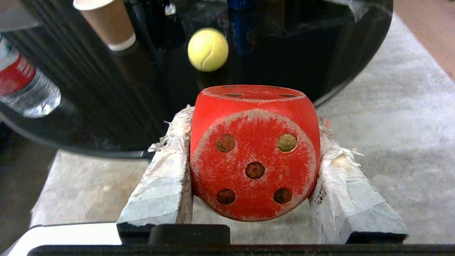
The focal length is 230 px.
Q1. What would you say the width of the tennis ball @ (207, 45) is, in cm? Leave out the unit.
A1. 6

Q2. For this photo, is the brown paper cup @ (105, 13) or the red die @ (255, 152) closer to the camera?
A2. red die

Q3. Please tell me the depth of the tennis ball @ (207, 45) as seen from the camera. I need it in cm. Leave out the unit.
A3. 35

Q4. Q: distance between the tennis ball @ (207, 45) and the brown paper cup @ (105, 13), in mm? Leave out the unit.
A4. 200

